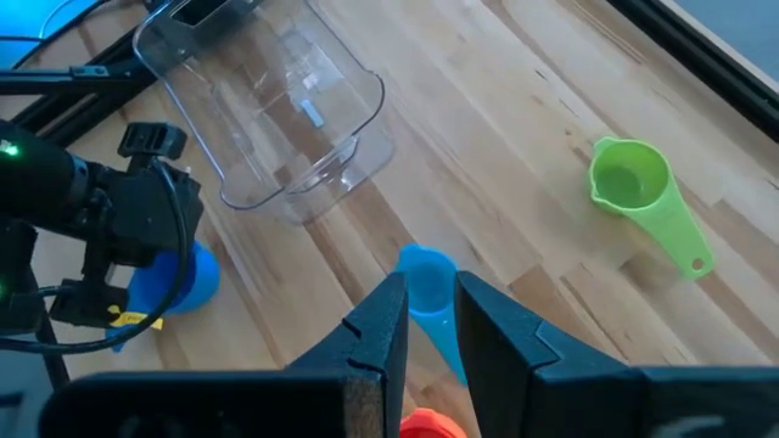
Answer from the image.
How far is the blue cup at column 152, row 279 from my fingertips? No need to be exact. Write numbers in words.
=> fifteen inches
